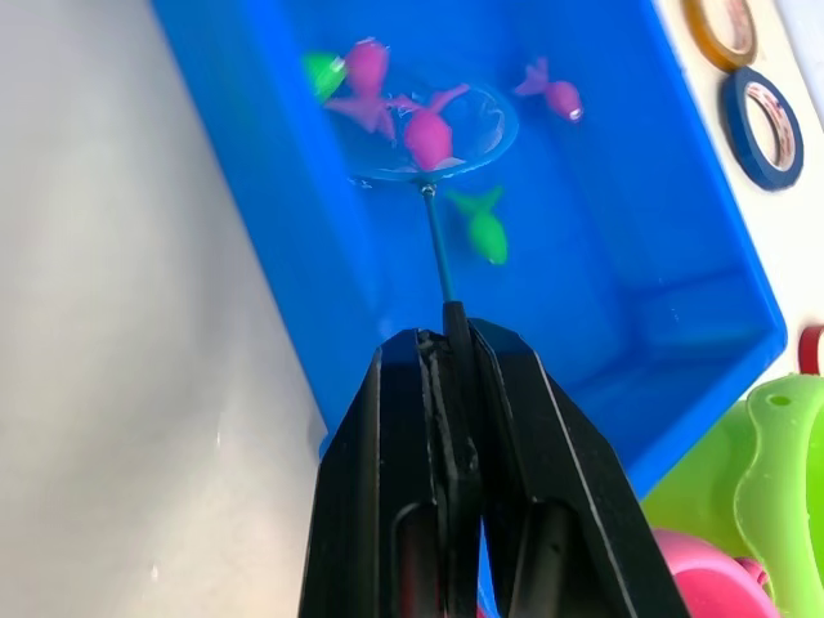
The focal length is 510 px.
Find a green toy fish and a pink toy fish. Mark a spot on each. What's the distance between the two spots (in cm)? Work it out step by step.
Green toy fish: pixel (325, 70), depth: about 18.3 cm
Pink toy fish: pixel (561, 97), depth: about 24.6 cm
Gap in the image plane: about 10.7 cm
Depth gap = 24.6 - 18.3 = 6.3 cm
Total distance = sqrt(gap in the image plane^2 + depth gap^2) = sqrt(10.7^2 + 6.3^2) = 12.4 cm
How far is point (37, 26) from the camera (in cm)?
15.5
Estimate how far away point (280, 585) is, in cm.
16.7
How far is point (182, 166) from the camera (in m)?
0.172
